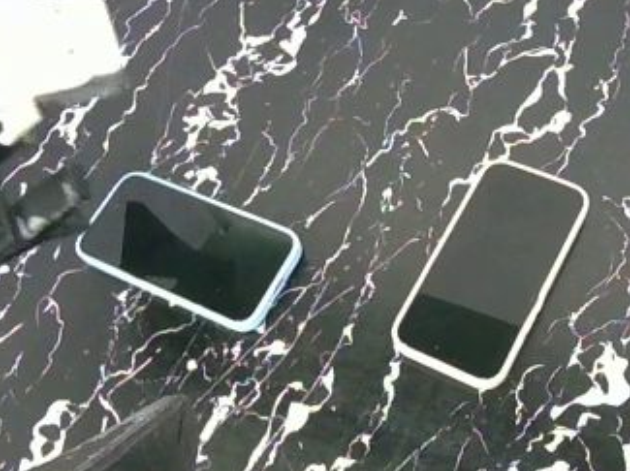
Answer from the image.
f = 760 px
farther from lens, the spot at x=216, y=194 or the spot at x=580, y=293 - The spot at x=216, y=194
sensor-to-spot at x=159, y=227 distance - 55.4 cm
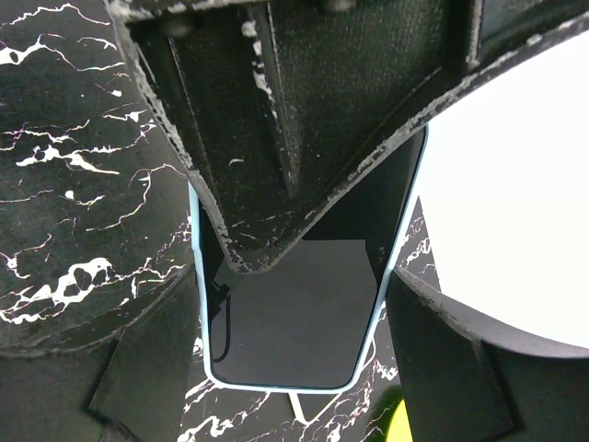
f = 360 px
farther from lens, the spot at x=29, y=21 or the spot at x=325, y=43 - The spot at x=29, y=21
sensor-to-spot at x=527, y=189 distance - 51.5 cm
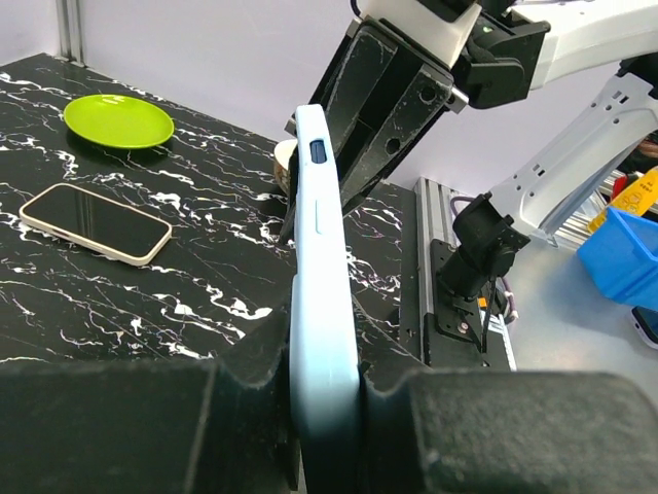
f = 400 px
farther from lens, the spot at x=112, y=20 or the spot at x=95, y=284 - The spot at x=112, y=20
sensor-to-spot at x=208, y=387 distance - 3.9 cm
